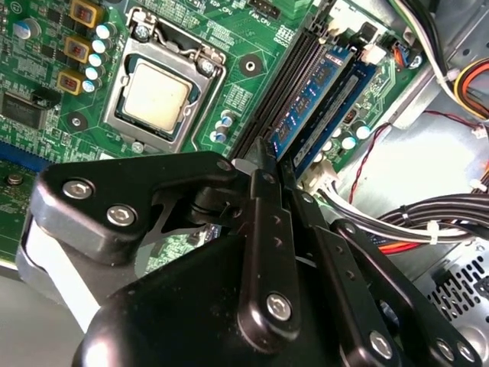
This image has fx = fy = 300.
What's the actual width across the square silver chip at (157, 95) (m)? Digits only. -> 0.030
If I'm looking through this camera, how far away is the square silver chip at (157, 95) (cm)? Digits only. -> 16.1
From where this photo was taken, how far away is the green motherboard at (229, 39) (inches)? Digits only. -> 6.0
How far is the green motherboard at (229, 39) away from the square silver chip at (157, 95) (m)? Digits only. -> 0.048
